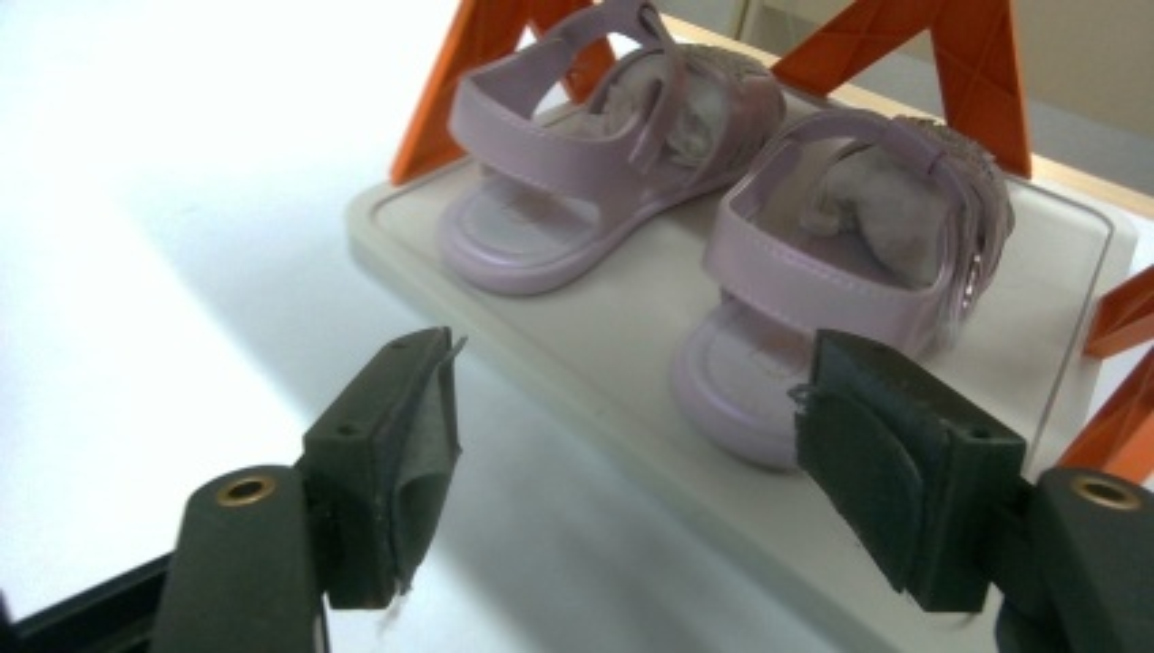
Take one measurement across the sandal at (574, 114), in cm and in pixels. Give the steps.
True size ≈ 7.2 cm
Edges: (532, 45), (641, 224)
Size in pixels = √((641 - 532)² + (224 - 45)²) = 210 px
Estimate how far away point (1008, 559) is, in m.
0.064
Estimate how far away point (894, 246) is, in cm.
19.3
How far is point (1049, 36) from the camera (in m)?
1.177
